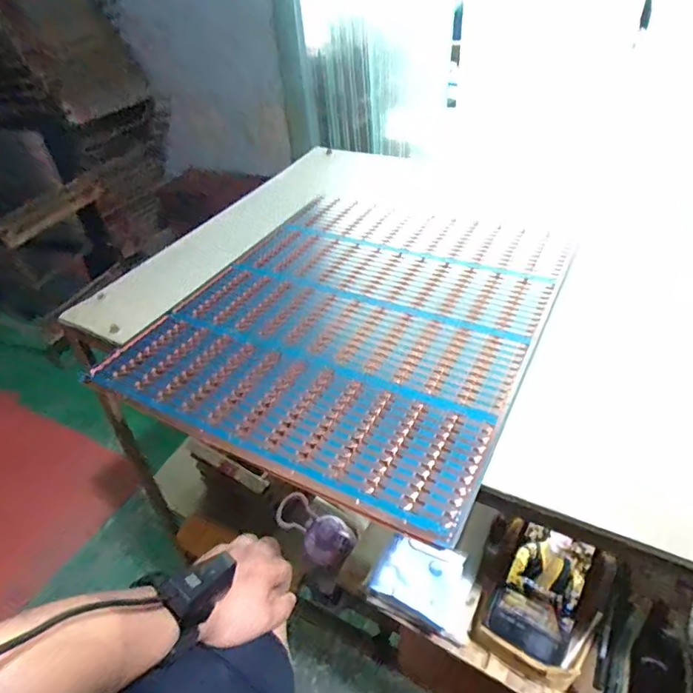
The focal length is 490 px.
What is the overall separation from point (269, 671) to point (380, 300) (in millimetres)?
403

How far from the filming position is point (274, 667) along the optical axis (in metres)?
0.488

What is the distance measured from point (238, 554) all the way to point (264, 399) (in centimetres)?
18.1

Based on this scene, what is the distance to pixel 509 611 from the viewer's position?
0.498m

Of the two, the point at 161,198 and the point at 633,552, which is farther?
the point at 161,198

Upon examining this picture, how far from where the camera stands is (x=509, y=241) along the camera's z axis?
660 millimetres

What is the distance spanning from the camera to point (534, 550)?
527mm

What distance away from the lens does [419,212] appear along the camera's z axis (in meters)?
0.747

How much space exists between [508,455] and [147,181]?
1.815 metres

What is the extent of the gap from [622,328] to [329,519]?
0.455m

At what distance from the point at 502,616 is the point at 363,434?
248 millimetres

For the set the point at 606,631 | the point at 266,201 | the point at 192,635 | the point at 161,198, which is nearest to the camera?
the point at 192,635

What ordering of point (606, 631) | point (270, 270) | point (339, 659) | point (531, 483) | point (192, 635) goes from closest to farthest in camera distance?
point (531, 483) → point (192, 635) → point (606, 631) → point (270, 270) → point (339, 659)

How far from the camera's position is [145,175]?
182.0 centimetres

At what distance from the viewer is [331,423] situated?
17.59 inches

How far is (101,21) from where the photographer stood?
53.65 inches

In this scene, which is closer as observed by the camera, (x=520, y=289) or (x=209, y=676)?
(x=209, y=676)

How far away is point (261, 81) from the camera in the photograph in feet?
5.646

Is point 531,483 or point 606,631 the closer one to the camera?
point 531,483

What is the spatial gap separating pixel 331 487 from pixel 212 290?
34.4 cm

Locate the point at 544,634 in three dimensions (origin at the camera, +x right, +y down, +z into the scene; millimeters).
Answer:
(194, 282, 484)

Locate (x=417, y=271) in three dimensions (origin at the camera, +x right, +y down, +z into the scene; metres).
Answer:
(0.091, -0.095, 0.628)

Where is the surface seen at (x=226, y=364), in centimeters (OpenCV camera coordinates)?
(-12.6, 1.9, 52.1)
